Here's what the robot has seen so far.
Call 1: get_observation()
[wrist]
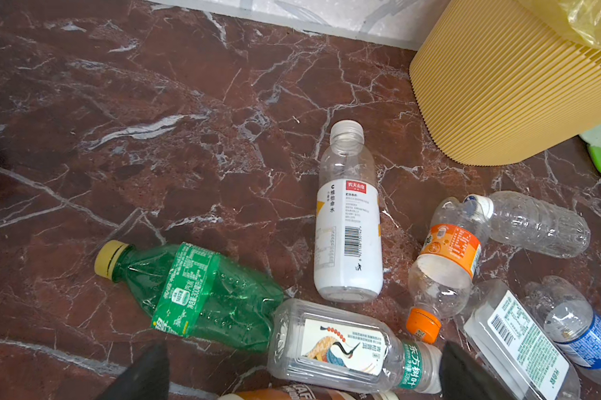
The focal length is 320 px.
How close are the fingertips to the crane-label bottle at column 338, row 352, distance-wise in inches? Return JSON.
{"estimate_in": 7.4}
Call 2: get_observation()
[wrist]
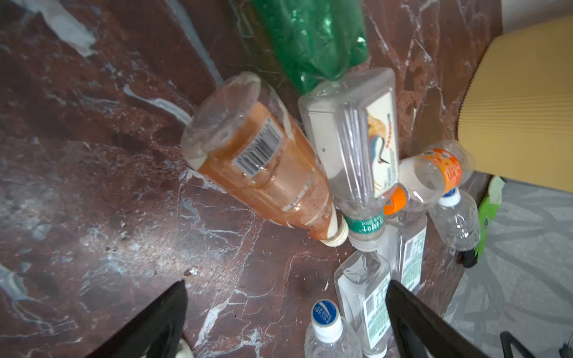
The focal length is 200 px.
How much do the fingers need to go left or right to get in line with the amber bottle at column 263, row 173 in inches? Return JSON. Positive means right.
{"right_in": -0.4}
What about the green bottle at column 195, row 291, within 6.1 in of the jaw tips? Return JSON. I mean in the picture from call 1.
{"estimate": false}
